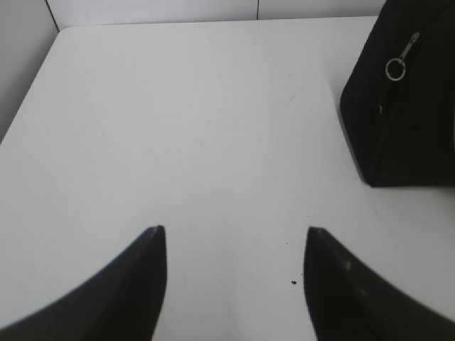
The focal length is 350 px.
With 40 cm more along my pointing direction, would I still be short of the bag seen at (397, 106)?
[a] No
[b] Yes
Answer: [a]
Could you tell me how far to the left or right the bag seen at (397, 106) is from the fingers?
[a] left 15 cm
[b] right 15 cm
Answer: [b]
